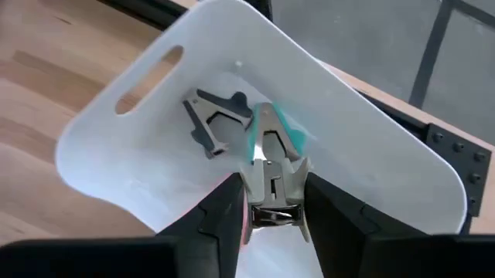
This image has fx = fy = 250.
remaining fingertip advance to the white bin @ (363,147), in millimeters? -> Around 71 mm forward.
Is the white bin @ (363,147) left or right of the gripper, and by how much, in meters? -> Approximately 0.070 m right.
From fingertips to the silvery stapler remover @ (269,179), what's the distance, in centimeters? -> Around 0.6 cm, I'd say.
